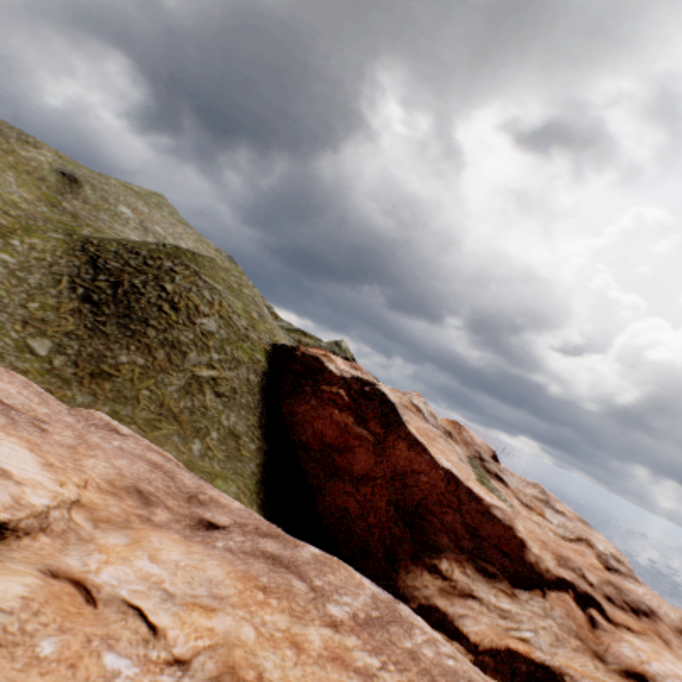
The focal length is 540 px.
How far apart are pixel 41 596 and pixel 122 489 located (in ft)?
21.5

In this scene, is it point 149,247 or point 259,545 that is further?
point 149,247

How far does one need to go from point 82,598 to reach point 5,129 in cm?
7593

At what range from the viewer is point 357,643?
16183 mm

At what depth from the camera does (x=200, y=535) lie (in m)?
19.7

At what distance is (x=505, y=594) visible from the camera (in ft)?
98.6

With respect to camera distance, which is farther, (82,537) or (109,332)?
(109,332)

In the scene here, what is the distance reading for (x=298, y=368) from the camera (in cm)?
3949

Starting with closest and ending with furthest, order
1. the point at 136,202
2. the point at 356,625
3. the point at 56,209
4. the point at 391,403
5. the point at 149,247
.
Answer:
the point at 356,625, the point at 391,403, the point at 149,247, the point at 56,209, the point at 136,202

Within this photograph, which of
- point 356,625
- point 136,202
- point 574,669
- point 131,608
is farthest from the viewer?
point 136,202

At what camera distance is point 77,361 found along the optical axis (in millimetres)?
29783

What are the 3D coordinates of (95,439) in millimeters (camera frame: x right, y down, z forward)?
(-10261, 4246, 22595)

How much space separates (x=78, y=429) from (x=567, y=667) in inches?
995

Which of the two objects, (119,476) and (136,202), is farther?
(136,202)

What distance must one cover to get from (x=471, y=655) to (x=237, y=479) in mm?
15367

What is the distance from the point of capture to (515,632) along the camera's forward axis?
26.6 m

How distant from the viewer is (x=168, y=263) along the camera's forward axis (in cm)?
4111

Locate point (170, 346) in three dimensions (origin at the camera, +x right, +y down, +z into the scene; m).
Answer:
(-10.54, 0.55, 34.04)

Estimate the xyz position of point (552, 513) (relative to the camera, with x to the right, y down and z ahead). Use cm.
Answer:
(1998, 1644, 4881)

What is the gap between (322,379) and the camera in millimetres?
38553

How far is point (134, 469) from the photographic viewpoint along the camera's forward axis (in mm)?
21828

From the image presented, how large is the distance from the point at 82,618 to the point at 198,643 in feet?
10.4

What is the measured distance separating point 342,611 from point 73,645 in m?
8.38
